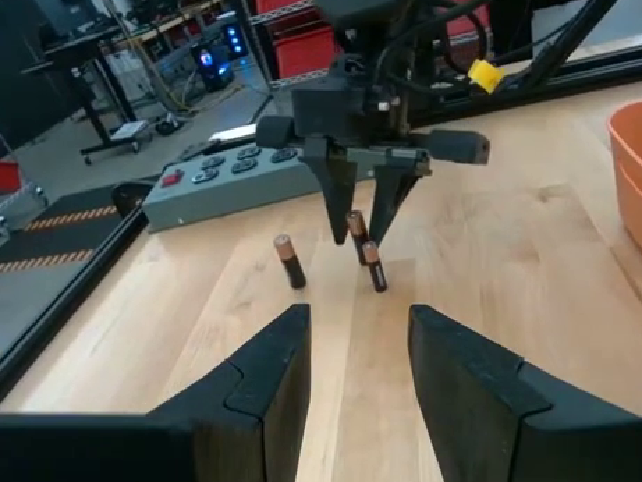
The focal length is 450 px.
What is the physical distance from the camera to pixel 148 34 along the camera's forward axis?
4.840m

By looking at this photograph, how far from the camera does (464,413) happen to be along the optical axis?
0.075 metres

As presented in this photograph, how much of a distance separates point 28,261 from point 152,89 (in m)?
2.827

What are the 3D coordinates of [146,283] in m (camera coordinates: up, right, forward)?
(-0.046, -0.188, 0.488)

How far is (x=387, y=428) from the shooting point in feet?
0.864

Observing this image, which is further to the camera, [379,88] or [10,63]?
[10,63]

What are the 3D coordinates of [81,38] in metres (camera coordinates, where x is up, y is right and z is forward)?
(1.781, -2.104, 3.969)

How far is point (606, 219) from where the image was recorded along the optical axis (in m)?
0.357

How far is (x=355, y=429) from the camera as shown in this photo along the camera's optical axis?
0.881ft

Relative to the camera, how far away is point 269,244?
0.479 m

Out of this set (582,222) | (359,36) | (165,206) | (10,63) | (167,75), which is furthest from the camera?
(167,75)

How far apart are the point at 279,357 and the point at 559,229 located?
0.355 metres

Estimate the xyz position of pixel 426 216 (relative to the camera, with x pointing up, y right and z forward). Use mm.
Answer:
(24, 102, 436)

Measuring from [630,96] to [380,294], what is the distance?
411mm

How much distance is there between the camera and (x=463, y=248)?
381mm

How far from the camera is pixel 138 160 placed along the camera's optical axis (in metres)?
4.132

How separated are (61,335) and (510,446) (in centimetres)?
49.0

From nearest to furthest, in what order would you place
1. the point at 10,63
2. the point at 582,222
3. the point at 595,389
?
the point at 595,389, the point at 582,222, the point at 10,63

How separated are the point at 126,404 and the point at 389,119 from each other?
0.290m

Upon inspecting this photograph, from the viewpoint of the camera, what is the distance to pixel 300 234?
477 mm

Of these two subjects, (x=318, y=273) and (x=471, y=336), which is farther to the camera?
(x=318, y=273)

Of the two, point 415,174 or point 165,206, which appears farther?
point 165,206

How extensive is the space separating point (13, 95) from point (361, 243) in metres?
4.884
